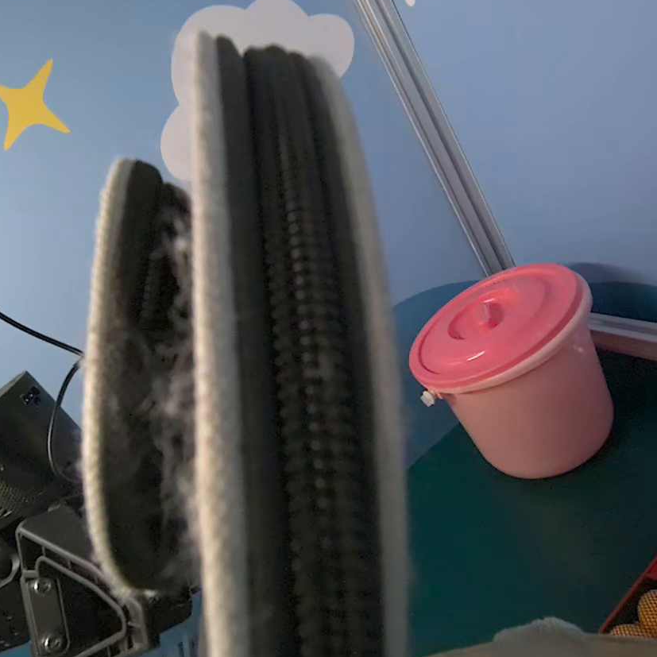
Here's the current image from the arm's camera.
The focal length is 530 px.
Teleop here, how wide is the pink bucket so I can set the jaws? 0.189 m
